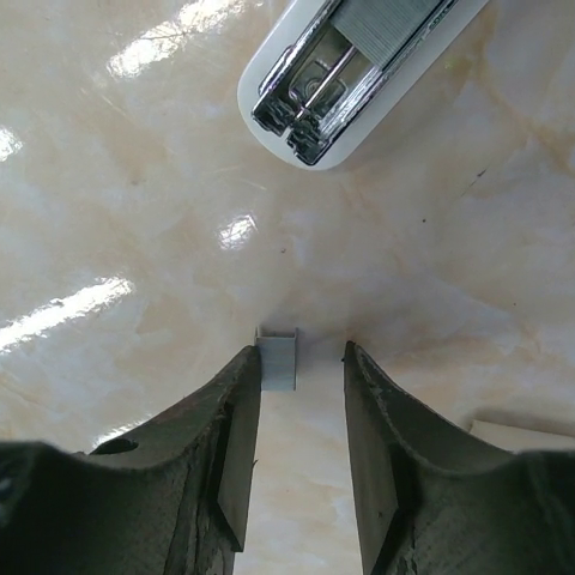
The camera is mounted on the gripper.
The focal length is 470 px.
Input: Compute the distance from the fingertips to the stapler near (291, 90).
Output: The fingertips are 0.085 m from the stapler near (291, 90).
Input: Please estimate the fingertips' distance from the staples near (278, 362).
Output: I estimate 0.009 m.
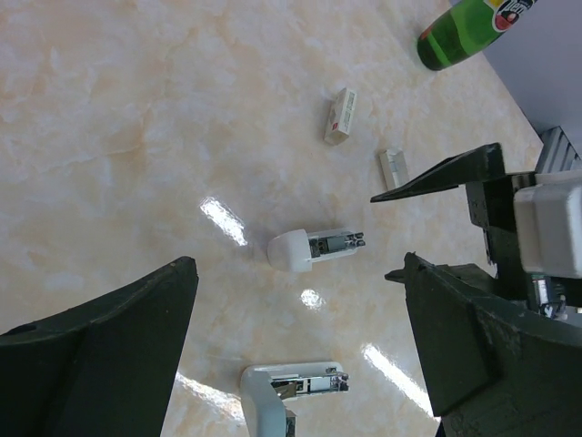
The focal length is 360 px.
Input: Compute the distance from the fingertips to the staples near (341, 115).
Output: The fingertips are 0.265 m from the staples near (341, 115).
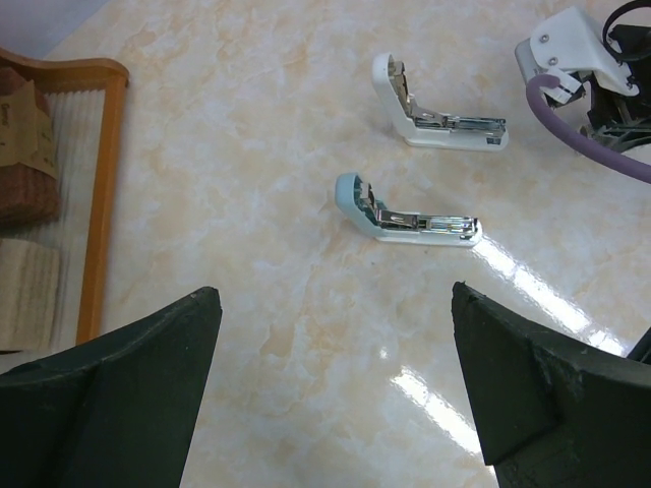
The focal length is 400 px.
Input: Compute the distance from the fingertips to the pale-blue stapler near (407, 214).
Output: The fingertips are 0.236 m from the pale-blue stapler near (407, 214).
